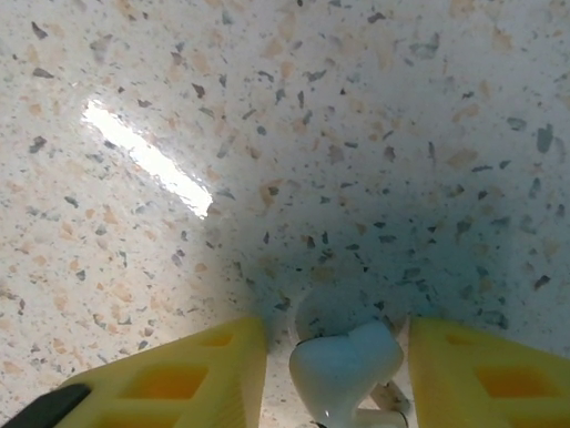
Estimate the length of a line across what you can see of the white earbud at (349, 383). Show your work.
True span ≈ 1.9 cm
Opposite edges: (297, 389), (390, 379)
Span in pixels = sqrt((390 - 297)^2 + (389 - 379)^2) = 94 px
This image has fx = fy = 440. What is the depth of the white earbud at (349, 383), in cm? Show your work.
Depth = focal length * true span / span in pixels = 440 * 1.9 / 94 = 8.9 cm
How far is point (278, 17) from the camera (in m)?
0.075
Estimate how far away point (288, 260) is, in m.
0.089
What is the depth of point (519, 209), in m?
0.082
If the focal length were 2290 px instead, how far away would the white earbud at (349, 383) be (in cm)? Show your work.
Depth = focal length * true span / span in pixels = 2290 * 1.9 / 94 = 46.3 cm
